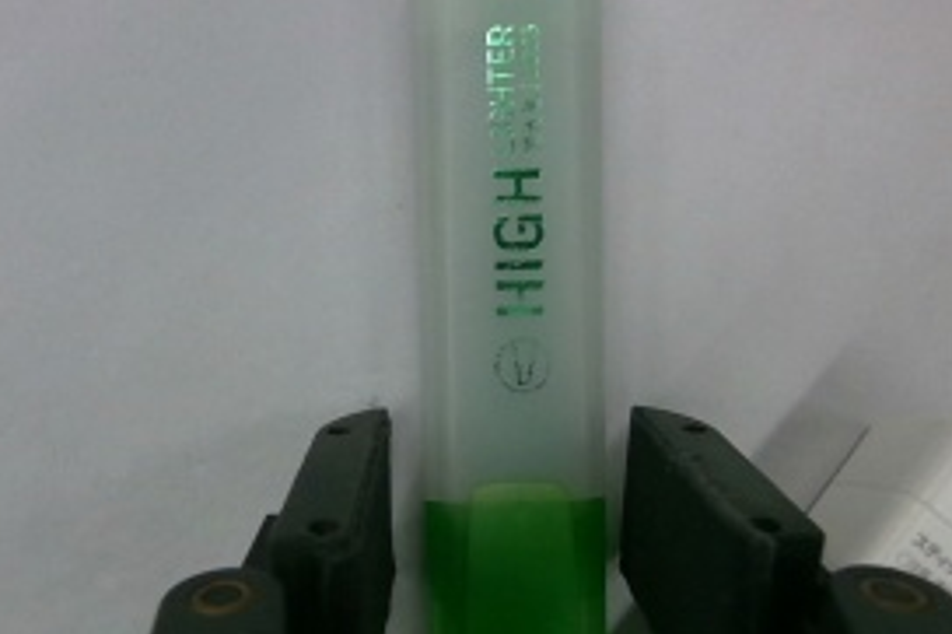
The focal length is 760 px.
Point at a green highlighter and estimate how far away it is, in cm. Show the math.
Location: (505, 47)
Opposite edges: (429, 398), (600, 396)
Apparent size = √((600 − 429)² + (398 − 396)²) = 171 px
Real size ≈ 2.3 cm
Distance from the camera = focal length × real size ÷ apparent size = 760 × 2.3 ÷ 171 = 10.2 cm
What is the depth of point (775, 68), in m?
0.110
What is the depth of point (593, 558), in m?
0.098
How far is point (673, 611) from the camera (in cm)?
8.3
